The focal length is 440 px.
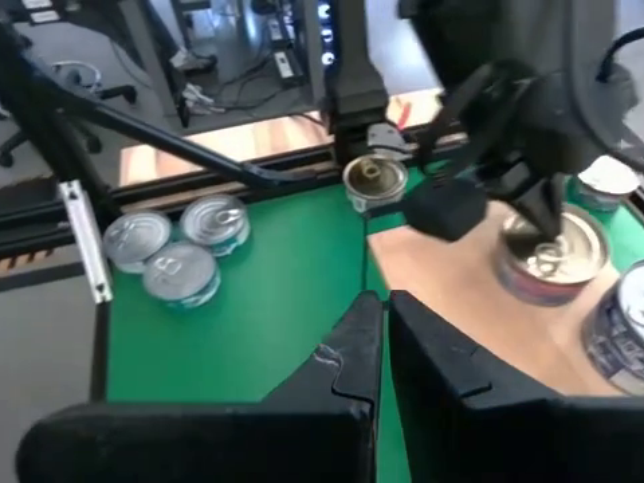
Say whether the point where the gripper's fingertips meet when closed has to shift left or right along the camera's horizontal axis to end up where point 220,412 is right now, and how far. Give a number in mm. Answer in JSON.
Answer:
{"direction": "left", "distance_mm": 26}

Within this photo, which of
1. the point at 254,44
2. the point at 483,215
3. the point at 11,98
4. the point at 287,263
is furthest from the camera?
the point at 254,44

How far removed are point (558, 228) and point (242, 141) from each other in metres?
0.54

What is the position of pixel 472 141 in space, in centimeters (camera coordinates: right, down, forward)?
(10.4, -6.8, 29.2)

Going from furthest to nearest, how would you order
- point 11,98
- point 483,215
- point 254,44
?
point 254,44
point 11,98
point 483,215

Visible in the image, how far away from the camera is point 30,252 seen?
0.63 meters

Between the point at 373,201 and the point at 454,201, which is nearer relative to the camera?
the point at 454,201

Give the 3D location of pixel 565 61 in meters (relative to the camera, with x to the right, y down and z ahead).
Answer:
(0.123, -0.091, 0.211)

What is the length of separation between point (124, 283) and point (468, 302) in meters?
0.44

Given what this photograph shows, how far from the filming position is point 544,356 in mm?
334

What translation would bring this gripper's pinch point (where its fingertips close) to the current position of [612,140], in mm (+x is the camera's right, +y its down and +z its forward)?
(148, -77, 129)

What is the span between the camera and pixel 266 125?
77.2 cm

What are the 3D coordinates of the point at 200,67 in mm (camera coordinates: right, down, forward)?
(-604, -871, 2228)

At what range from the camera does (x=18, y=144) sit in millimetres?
2082

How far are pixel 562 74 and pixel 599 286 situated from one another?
23.0cm

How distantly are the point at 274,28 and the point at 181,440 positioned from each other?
2.61 m

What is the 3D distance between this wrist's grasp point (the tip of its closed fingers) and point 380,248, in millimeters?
303

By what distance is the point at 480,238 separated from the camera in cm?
40.9

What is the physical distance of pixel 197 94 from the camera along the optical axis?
186.6cm

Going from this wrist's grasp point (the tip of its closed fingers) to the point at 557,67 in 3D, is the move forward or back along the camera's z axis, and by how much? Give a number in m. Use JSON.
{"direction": "forward", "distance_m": 0.107}

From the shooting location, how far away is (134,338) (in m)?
0.54

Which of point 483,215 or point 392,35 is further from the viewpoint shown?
point 392,35

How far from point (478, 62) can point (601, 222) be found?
461 millimetres

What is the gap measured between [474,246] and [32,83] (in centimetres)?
46.8

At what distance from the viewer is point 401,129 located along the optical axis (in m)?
0.72

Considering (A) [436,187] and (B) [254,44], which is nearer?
(A) [436,187]

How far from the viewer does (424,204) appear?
309mm
